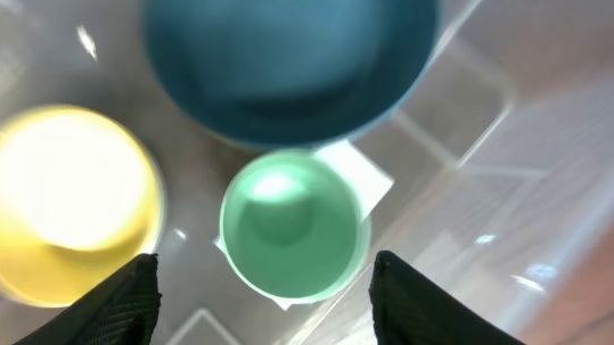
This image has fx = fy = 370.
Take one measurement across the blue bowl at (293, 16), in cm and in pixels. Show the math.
True span ≈ 16.3 cm
Edges: (146, 41), (434, 41)
Apparent span = 434 - 146 = 288 px
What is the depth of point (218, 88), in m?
0.261
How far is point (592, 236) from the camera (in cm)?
27.1
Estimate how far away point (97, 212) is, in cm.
27.3
